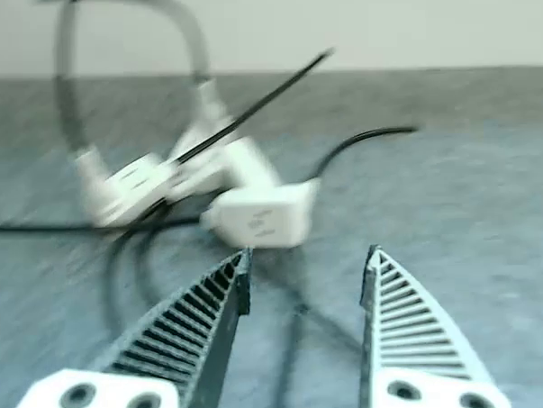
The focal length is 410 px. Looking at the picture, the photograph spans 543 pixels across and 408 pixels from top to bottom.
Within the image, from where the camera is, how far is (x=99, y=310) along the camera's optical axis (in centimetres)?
22.7

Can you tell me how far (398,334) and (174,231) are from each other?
0.20 meters

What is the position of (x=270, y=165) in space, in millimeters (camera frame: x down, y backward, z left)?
(-30, -311, 1)

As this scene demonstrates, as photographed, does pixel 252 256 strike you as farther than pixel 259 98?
No

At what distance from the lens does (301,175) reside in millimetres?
305

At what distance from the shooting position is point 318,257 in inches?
9.98

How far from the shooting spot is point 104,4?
348 mm

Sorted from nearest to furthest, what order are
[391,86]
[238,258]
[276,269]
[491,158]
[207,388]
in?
[207,388], [238,258], [276,269], [491,158], [391,86]

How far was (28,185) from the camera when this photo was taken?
0.30 meters

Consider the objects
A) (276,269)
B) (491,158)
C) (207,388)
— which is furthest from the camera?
(491,158)

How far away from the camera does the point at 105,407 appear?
7.0cm

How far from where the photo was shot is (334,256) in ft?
0.83

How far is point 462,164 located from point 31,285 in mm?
310

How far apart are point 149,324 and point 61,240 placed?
0.647 ft

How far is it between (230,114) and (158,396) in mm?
304

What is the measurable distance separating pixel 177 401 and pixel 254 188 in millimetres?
181

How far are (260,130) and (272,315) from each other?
6.71 inches

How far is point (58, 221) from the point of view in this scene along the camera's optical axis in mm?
272

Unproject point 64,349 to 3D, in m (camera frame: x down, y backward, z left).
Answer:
(0.075, -0.211, 0.108)

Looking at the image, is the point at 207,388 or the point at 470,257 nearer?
the point at 207,388

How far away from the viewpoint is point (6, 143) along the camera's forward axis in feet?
1.08

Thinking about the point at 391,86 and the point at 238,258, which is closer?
the point at 238,258

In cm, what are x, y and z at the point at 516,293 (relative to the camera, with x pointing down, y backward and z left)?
(5.2, -23.9, -14.3)
